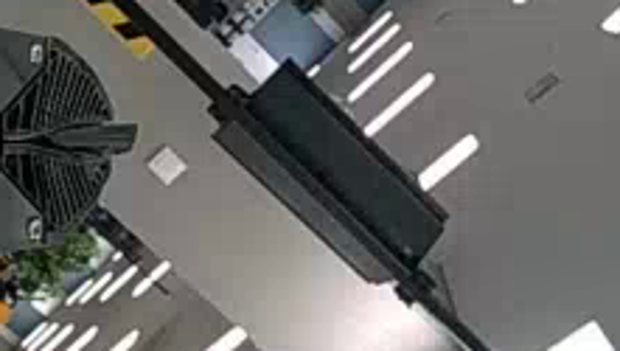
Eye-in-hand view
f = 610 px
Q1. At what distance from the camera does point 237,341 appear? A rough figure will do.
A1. around 16 feet

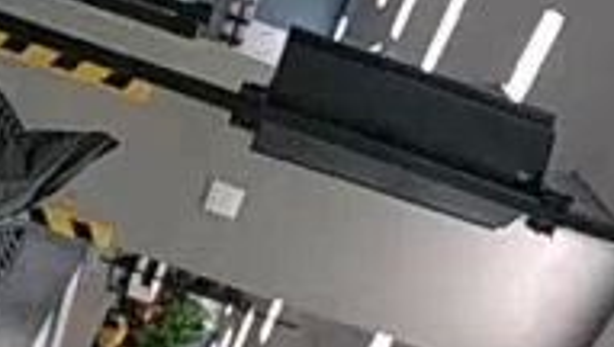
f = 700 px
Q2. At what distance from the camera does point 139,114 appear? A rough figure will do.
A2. around 8 feet

